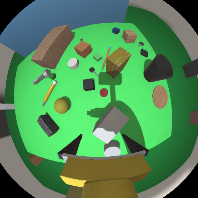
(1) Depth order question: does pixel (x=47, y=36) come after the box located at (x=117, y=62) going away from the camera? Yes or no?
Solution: Yes
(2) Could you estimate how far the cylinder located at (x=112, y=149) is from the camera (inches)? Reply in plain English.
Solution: The camera is separated from the cylinder located at (x=112, y=149) by 8in.
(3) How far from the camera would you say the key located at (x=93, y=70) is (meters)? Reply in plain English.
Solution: In this image, the depth of the key located at (x=93, y=70) is roughly 0.26m.
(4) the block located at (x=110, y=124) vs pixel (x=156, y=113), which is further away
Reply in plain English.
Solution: Between the block located at (x=110, y=124) and pixel (x=156, y=113), the more distant from the lens is pixel (x=156, y=113).
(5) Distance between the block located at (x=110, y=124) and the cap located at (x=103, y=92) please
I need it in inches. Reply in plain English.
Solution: A string stretched from the block located at (x=110, y=124) to the cap located at (x=103, y=92) would measure 4in.
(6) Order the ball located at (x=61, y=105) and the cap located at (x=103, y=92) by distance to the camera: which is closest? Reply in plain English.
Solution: Weighing the ball located at (x=61, y=105) against the cap located at (x=103, y=92) for camera distance, the nearer is the ball.
